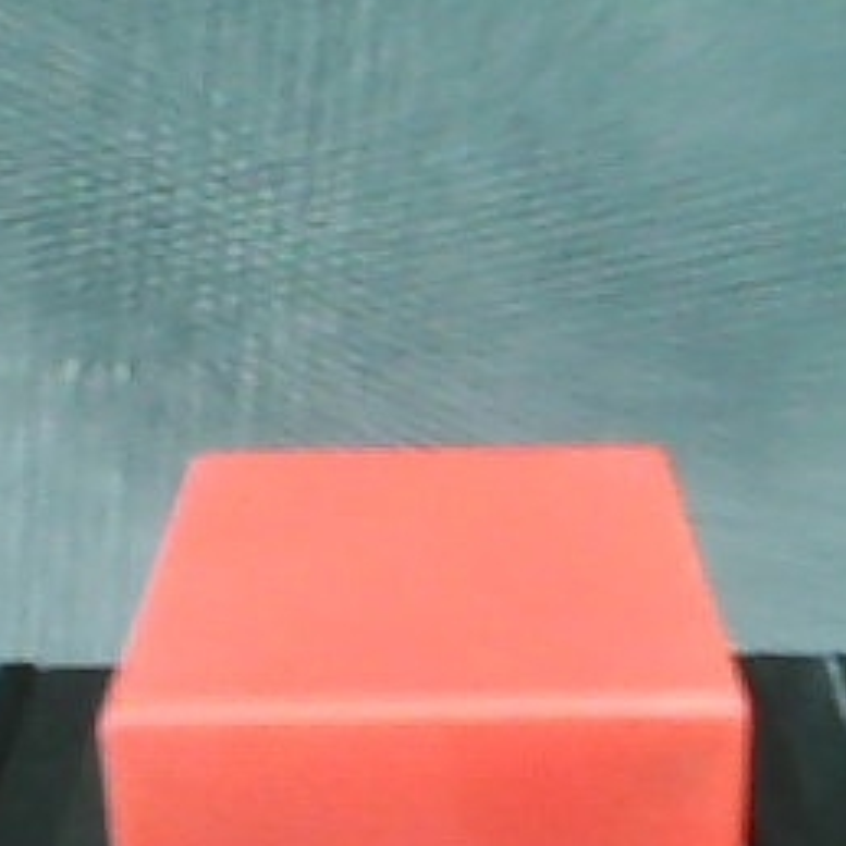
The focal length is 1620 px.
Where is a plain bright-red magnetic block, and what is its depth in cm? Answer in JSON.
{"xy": [426, 720], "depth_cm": 8.4}
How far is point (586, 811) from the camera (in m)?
0.085
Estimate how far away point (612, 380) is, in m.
0.156
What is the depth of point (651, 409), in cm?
15.7
